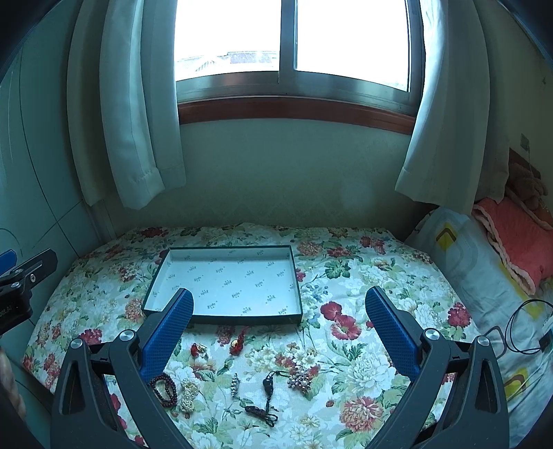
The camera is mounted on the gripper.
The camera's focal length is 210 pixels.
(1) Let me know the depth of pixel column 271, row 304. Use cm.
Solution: 42.8
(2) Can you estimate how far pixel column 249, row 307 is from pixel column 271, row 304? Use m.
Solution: 0.047
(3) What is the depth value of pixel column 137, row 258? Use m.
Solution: 0.541
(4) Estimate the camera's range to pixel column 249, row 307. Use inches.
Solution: 16.5
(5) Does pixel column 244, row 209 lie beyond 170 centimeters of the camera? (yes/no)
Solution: no
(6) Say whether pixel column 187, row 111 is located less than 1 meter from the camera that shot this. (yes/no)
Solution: yes
